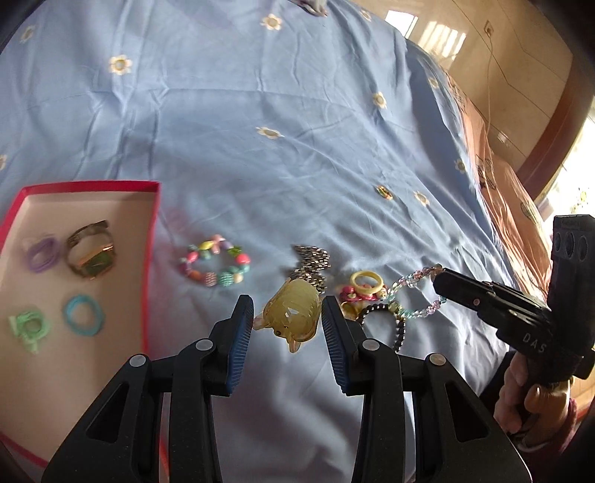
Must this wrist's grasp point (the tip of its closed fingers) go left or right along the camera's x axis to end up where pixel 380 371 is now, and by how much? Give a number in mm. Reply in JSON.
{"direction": "right", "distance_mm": 31}

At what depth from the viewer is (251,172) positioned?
28.9cm

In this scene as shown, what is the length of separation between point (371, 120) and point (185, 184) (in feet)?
1.527

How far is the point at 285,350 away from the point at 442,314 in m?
0.202

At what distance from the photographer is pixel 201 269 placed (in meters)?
0.201

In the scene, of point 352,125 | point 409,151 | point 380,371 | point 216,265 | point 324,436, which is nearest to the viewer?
point 380,371

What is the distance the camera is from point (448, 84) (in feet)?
1.618

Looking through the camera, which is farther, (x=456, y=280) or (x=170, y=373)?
(x=456, y=280)

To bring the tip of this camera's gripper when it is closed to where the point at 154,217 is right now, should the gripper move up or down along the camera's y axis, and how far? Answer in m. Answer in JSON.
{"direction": "up", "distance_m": 0.060}

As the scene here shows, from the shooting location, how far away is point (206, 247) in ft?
0.696

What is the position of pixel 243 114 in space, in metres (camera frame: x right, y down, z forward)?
(-0.079, -0.241, 0.371)

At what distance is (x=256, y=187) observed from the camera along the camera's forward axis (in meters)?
0.281

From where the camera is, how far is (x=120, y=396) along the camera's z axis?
4.6cm

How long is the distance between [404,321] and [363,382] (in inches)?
7.53

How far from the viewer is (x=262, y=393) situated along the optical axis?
14.2cm

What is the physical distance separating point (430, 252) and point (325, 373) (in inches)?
10.08

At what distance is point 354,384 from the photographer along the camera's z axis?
0.210 feet

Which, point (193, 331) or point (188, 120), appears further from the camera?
point (188, 120)

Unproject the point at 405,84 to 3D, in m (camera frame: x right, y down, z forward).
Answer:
(0.356, -0.479, 0.493)

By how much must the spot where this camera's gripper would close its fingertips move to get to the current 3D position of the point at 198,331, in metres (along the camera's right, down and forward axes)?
(-0.070, 0.034, 0.033)

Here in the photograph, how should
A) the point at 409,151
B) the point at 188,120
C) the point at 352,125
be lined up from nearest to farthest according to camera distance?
the point at 188,120 < the point at 352,125 < the point at 409,151

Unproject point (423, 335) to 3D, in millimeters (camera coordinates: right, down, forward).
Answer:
(154, 102, 211)

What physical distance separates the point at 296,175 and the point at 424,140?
0.499m

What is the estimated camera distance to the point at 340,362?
0.256 feet

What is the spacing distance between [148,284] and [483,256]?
694mm

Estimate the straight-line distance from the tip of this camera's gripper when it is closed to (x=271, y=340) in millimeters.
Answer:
59

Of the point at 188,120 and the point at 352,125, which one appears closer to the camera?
the point at 188,120
